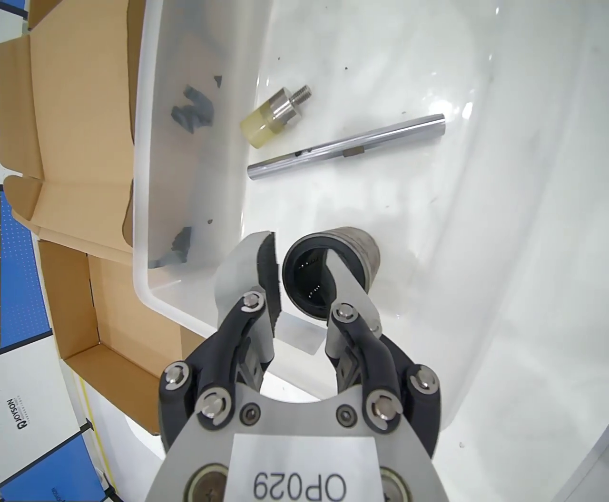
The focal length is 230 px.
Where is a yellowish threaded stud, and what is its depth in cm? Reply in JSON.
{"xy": [274, 116], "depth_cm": 18.4}
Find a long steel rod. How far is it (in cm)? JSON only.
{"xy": [347, 147], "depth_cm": 16.9}
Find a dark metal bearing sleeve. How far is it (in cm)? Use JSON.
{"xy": [352, 252], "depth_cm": 12.4}
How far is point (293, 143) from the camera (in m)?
0.190
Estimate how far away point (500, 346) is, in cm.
15.4
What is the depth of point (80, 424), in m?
2.268
